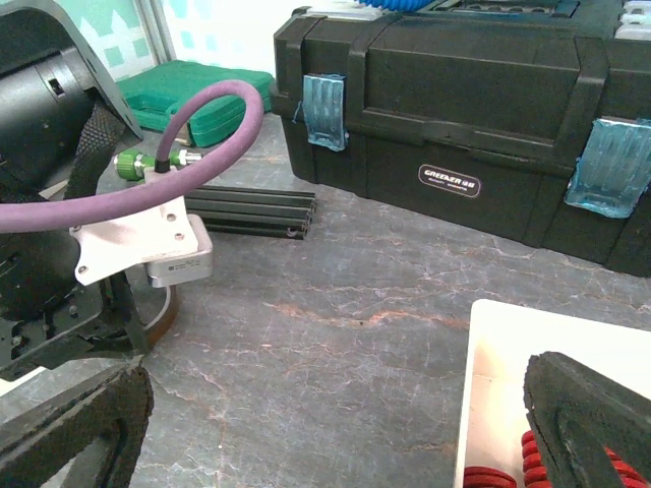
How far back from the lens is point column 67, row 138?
16.6cm
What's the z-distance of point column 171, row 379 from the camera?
29.5cm
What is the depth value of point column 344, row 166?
44.0cm
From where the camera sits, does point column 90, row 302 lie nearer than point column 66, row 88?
No
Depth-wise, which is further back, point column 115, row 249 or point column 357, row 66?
Point column 357, row 66
